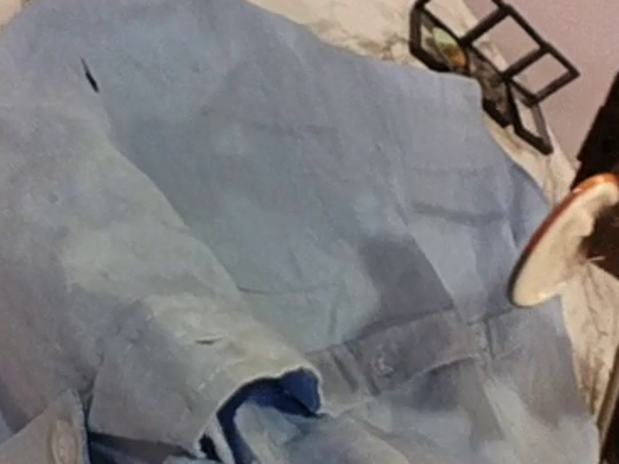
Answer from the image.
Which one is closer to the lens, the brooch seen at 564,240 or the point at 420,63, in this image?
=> the brooch seen at 564,240
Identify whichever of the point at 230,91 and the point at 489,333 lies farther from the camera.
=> the point at 489,333
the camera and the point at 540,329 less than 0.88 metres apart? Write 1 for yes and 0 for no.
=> 1
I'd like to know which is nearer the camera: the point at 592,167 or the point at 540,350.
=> the point at 592,167
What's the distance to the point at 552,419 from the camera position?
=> 0.41 metres
